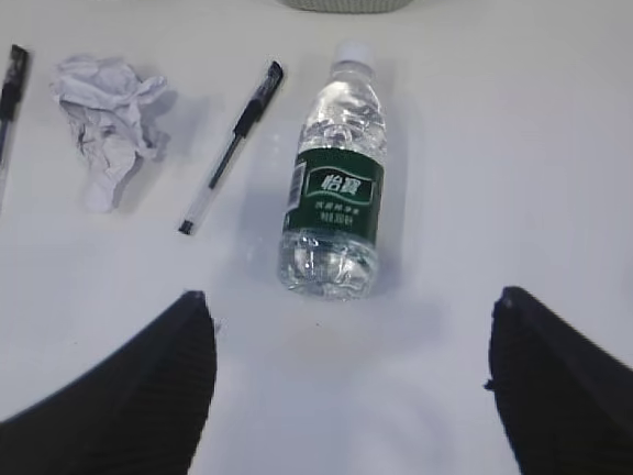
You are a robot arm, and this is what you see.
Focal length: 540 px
How long is the bottle, as best you can tell in inches? Format: JSON
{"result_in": 6.6}
At what distance from the camera does the paper appear in inches? Format: JSON
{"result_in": 14.4}
Who's farther from the camera here, the pen or the bottle? Format: JSON
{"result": "pen"}
With the gripper opened to 1 inch, will the bottle fit between the fingers? Format: JSON
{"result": false}
